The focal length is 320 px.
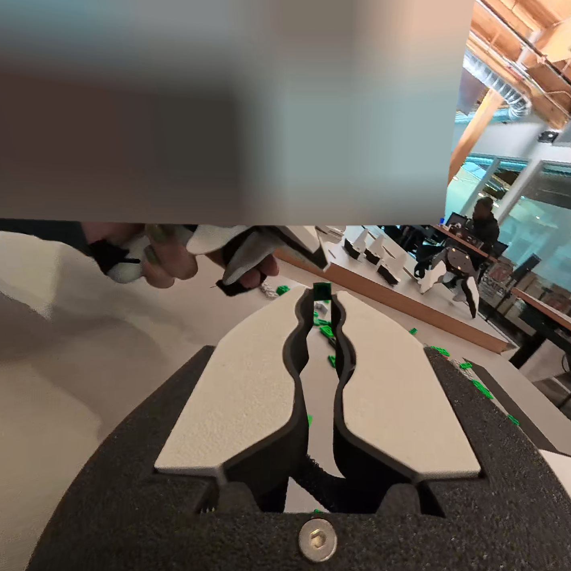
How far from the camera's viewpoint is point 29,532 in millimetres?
121

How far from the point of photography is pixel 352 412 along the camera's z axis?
71mm

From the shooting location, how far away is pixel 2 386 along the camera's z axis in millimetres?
169

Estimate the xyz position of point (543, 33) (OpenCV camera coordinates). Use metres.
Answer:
(3.233, -3.090, 3.998)

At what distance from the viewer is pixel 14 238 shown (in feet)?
0.933

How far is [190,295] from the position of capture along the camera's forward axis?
0.316 metres

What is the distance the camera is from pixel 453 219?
4.339 m

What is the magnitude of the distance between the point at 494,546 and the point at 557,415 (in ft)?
2.001

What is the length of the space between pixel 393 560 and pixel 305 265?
49.4 cm

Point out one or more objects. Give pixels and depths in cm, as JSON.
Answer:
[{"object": "grey table", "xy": [19, 390], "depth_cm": 17.0}]

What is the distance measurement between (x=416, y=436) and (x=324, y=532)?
0.093 feet

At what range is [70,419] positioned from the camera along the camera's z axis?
0.166 meters

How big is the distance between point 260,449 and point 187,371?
1.28 inches

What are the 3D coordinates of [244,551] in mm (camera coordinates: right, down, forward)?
(-6, 40, 45)

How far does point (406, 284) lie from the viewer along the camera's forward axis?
653mm
